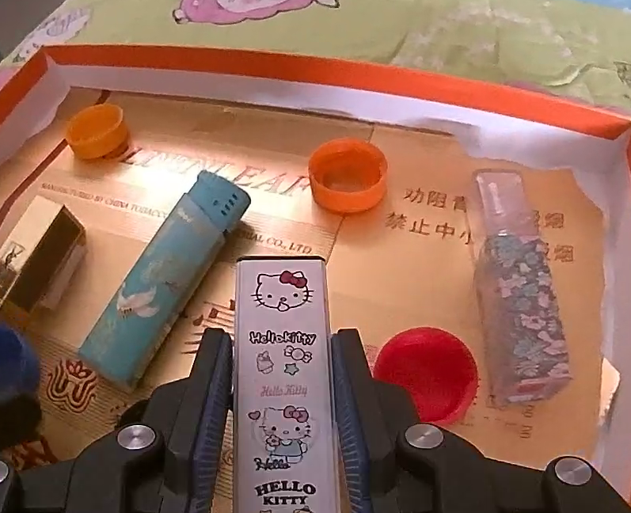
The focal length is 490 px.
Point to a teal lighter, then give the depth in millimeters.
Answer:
(168,285), 156 millimeters

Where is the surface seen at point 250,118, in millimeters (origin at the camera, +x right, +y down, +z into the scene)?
(-29, -63, 216)

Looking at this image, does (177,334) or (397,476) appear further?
(177,334)

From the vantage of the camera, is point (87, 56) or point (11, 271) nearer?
point (11, 271)

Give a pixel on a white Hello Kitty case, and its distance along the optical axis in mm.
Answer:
(284, 388), 116 mm

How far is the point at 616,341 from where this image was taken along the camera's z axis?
14.4 centimetres

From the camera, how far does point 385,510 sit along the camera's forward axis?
71 millimetres

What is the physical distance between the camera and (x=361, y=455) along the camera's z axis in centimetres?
8.0

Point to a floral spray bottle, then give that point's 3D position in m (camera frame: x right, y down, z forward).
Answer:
(520,301), at (0.061, 0.014, 0.137)

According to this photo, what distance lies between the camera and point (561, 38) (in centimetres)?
24.9

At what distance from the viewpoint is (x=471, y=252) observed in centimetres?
17.0

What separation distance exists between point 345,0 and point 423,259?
19.6 centimetres

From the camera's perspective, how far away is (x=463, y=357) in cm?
13.5

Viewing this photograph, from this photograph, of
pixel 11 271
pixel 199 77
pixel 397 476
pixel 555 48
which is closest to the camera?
pixel 397 476

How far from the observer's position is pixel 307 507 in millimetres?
102

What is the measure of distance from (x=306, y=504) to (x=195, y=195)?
0.369 feet

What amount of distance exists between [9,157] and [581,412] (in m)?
0.279

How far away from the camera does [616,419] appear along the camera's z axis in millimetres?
128

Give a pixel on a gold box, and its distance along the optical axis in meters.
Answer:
(41, 261), 0.164 meters

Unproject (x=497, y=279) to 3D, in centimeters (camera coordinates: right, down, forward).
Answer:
(5.6, 0.8, 14.4)

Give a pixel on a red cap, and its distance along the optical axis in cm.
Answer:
(425, 372), 13.8 cm

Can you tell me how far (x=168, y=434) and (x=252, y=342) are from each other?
0.136 ft
